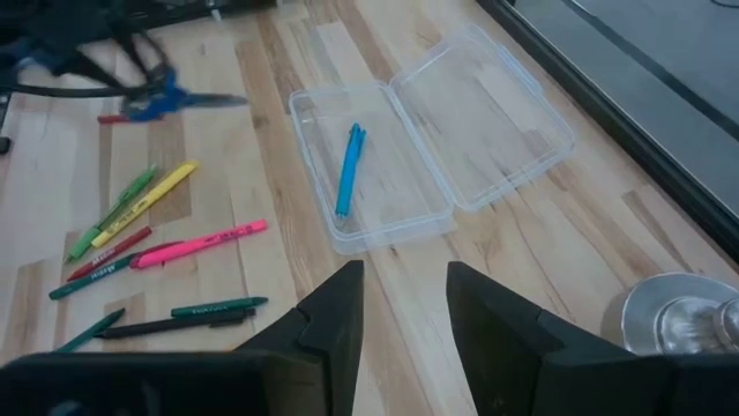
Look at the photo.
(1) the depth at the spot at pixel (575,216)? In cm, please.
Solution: Around 39.2 cm.
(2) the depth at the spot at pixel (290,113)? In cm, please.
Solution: Around 49.3 cm.
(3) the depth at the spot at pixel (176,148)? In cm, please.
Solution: Around 46.5 cm.
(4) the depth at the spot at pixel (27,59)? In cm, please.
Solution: Around 31.4 cm.
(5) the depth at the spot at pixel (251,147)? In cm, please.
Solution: Around 46.2 cm.
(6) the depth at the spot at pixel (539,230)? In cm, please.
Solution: Around 38.5 cm.
